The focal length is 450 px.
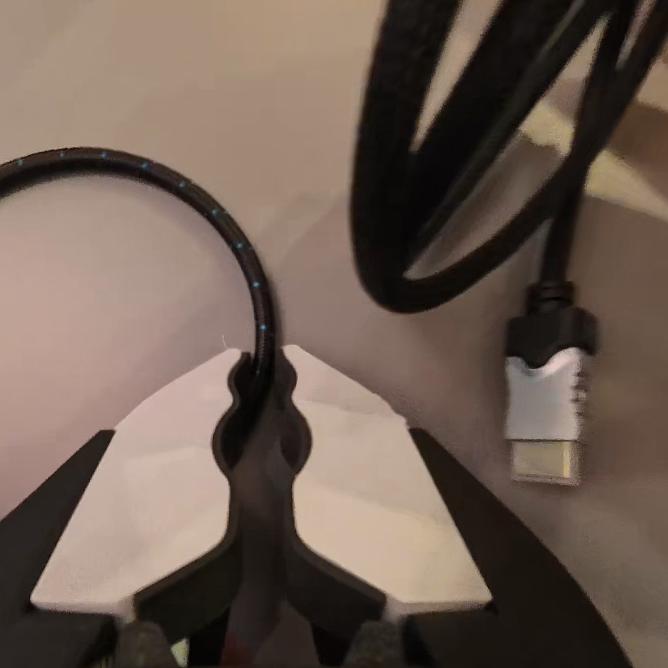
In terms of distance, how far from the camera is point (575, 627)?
62mm

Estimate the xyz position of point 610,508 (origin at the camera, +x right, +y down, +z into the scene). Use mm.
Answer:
(81, 55, 147)

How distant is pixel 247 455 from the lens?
5.36 inches

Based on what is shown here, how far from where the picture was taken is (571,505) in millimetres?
145

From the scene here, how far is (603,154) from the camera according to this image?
0.17 meters

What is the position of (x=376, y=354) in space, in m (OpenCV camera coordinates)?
(0.011, 0.009, 0.149)

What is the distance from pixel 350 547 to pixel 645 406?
4.96 inches

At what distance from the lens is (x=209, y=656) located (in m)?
0.12

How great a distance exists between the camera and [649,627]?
0.459 ft

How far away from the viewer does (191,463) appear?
0.08 m

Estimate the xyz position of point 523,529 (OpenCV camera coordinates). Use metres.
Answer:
(0.030, 0.033, 0.076)

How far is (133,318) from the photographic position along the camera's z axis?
14.2 cm

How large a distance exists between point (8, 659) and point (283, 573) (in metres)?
0.09

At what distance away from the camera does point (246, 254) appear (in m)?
0.15

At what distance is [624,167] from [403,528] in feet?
0.50
